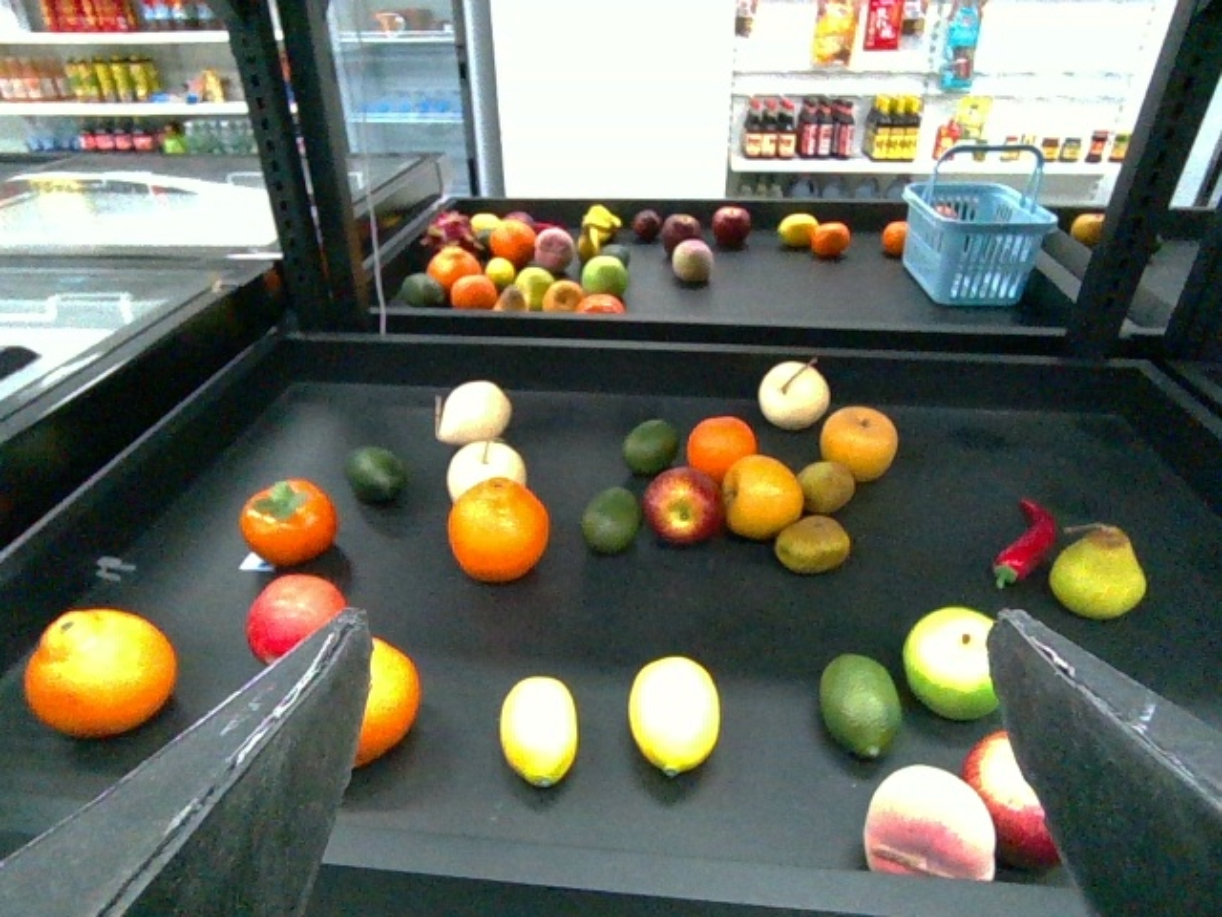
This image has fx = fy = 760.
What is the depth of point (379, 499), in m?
0.849
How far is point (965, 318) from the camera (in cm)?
139.6
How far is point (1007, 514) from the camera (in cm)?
83.6
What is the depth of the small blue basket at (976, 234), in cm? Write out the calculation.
Actual size ≈ 28.3 cm
Edges: (909, 226), (1056, 226)
Apparent size = 1056 − 909 = 147 px
Depth = focal length × actual size / apparent size = 760 × 28.3 / 147 = 146.3 cm
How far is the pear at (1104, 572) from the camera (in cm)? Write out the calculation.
Actual size ≈ 8.0 cm
Edges: (1067, 609), (1131, 546)
Apparent size = √((1131 − 1067)² + (609 − 546)²) = 90 px
Depth = focal length × actual size / apparent size = 760 × 8.0 / 90 = 67.6 cm
